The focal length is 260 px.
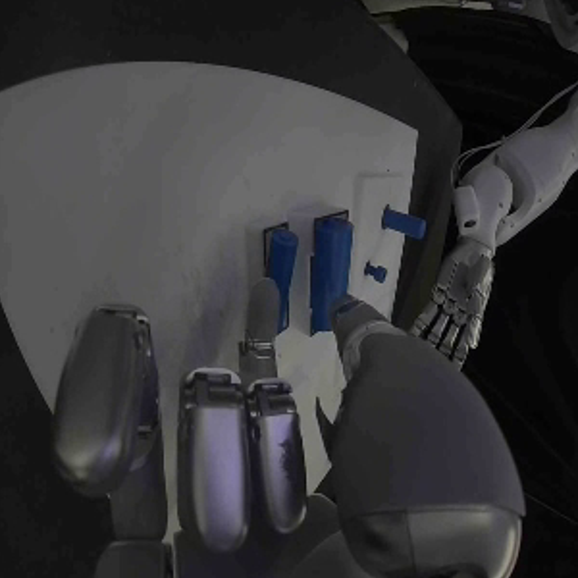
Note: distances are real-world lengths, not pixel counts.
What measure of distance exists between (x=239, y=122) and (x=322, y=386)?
21.0 centimetres

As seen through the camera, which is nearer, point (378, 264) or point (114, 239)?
point (114, 239)

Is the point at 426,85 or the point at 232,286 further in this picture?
the point at 426,85

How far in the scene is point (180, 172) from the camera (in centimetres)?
11.1

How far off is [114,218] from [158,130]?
0.035m

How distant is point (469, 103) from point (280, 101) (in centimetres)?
129.4

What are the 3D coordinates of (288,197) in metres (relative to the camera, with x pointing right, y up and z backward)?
(-0.001, 0.047, -0.164)

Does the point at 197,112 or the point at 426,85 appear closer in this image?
the point at 197,112

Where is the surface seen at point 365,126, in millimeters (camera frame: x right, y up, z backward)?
(64, 116, -211)

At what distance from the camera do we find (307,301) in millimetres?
178

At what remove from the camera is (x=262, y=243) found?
0.142m

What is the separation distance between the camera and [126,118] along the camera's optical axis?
0.088 m

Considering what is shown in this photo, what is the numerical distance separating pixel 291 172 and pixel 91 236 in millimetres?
116

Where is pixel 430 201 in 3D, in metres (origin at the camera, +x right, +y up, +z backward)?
(0.250, 0.135, -0.423)

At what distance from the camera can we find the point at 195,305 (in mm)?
132

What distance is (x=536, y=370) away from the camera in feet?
2.222

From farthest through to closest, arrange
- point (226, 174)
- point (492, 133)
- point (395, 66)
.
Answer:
point (492, 133) → point (395, 66) → point (226, 174)

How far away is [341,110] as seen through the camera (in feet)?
0.603

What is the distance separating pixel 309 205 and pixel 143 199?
110mm

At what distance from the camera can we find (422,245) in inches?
17.61

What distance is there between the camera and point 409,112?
0.902ft

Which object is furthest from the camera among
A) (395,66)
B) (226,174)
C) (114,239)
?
(395,66)

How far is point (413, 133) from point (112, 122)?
326mm
